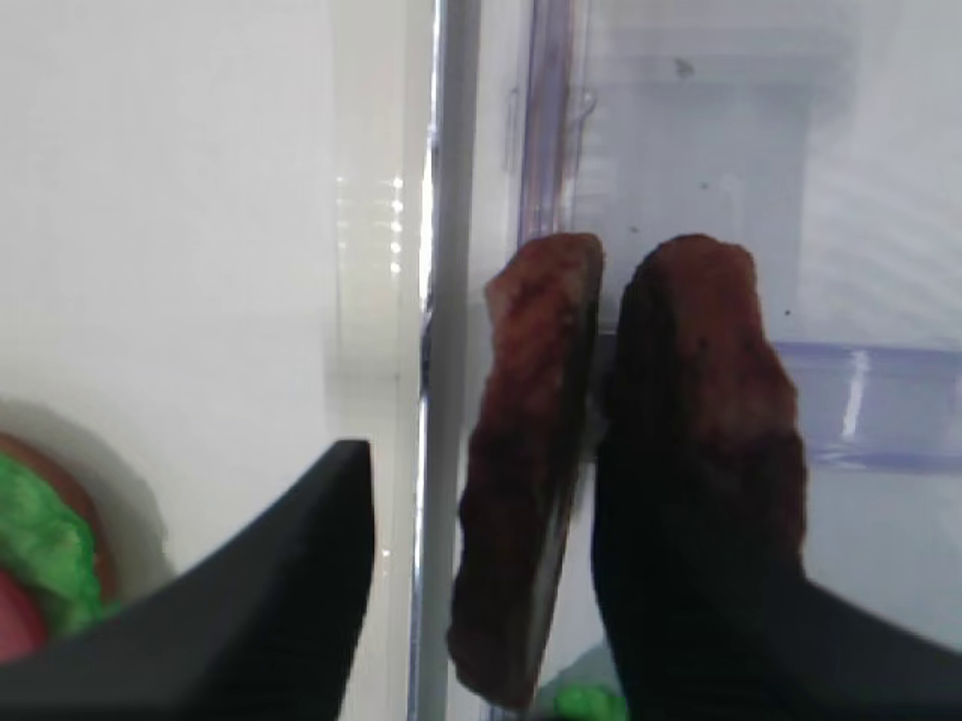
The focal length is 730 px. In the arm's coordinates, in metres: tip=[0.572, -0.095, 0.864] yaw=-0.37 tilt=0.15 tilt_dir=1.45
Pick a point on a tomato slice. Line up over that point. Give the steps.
Tomato slice: pixel (21, 619)
Spot straight below the gripper: (482, 487)
Error right in the picture ≈ -0.113 m
Error up in the picture ≈ -0.057 m
Picture right, in the arm's axes = (cos(yaw), sin(yaw)) = (cos(-0.37), sin(-0.37)) = (0.932, -0.362)
Picture up, in the arm's axes = (-sin(yaw), cos(yaw)) = (0.362, 0.932)
Move = error right × picture right + error up × picture up = -0.113 × (0.932, -0.362) + (-0.057) × (0.362, 0.932) = (-0.126, -0.012) m
Target = tip + move = (0.572, -0.095) + (-0.126, -0.012) = (0.446, -0.107) m
Length of the move = √((-0.126)² + (-0.012)²) = 0.127 m
Already lined up (within 0.02 m)? 0.127 ≥ 0.02, so no
